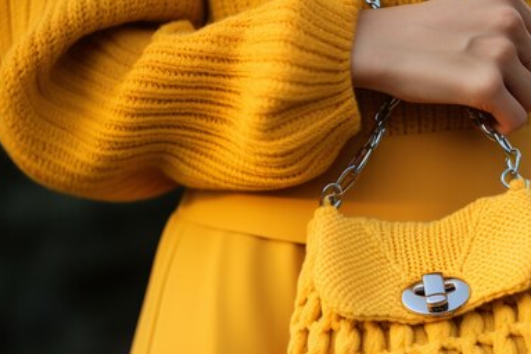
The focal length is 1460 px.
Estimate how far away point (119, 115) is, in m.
1.078
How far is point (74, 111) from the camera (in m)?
1.117
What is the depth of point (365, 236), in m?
1.044
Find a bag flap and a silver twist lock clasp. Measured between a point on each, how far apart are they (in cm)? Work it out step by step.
Bag flap: at (430, 247), depth ≈ 104.3 cm
Silver twist lock clasp: at (436, 295), depth ≈ 100.1 cm
Difference in the image plane ≈ 3.3 cm
Depth difference = 104.3 - 100.1 = 4.2 cm
Total distance = sqrt(difference in the image plane^2 + depth difference^2) = sqrt(3.3^2 + 4.2^2) = 5.3 cm
